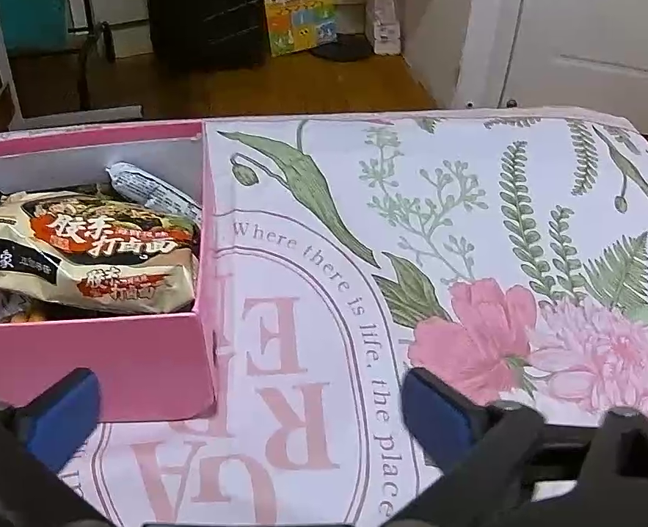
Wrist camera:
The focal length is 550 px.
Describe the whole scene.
Two dark gripper fingers with blue pads reach over a table covered in a printed cloth. An open container holding packaged food sits on the left side of the cloth. Behind the table are a brown floor, a white door and some household items.
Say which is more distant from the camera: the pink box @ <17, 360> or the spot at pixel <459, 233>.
The spot at pixel <459, 233> lies farther out.
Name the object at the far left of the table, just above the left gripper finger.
It is an open pink box with packaged food inside.
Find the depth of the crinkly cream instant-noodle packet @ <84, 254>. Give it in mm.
302 mm from the camera.
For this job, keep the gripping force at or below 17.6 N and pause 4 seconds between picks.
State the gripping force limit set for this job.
The gripping force limit is 17.6 N.
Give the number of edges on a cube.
12 edges
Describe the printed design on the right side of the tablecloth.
Pink flowers and green leaves
